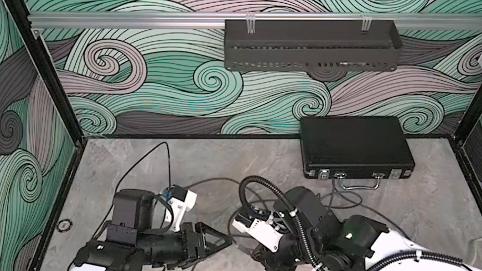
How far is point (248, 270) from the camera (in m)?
0.956
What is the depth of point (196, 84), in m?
1.147
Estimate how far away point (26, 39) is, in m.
0.995
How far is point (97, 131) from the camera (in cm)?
126.9
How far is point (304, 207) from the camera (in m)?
0.594
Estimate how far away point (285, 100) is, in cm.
118.6
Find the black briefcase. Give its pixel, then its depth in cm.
(321, 138), 122.5 cm
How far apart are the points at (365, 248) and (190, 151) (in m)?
0.760
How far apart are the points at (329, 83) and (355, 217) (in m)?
0.640
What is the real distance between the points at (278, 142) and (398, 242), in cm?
72.1
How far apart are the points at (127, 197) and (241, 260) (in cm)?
42.1
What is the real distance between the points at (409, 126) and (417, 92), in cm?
12.8
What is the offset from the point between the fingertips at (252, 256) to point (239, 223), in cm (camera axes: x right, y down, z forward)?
-2.1, -7.6, -8.7
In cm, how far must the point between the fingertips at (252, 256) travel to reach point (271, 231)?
12.1
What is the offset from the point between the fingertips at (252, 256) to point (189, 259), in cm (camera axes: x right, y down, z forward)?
-10.5, -1.9, -11.1
